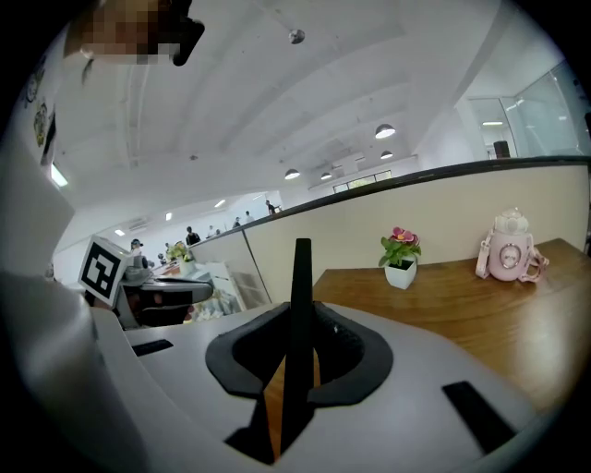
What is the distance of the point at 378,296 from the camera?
32.5 centimetres

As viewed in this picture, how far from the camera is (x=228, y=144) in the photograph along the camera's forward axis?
3.422m

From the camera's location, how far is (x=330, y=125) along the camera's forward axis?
3.617 meters

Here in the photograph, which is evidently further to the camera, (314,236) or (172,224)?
(172,224)

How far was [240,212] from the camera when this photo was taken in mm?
5103

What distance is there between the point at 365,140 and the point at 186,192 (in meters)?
6.220

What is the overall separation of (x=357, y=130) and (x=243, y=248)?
5.202m

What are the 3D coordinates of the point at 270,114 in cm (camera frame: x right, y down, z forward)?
(-81.3, -307.1, 283.5)

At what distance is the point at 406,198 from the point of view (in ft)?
1.127

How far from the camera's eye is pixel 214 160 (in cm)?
352.0

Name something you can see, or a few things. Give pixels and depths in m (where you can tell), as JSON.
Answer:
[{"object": "tabletop", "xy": [462, 304]}, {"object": "plant", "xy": [401, 255], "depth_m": 0.303}]

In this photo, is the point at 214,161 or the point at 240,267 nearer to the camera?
the point at 240,267

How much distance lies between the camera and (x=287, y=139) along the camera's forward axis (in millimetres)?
3957

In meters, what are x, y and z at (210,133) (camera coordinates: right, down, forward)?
(-2.380, -2.630, 2.742)

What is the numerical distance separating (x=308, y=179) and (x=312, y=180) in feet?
0.624

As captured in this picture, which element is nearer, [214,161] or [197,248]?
[197,248]

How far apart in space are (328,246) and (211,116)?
12.913ft

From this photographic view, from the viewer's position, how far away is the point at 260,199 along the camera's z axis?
5211 millimetres
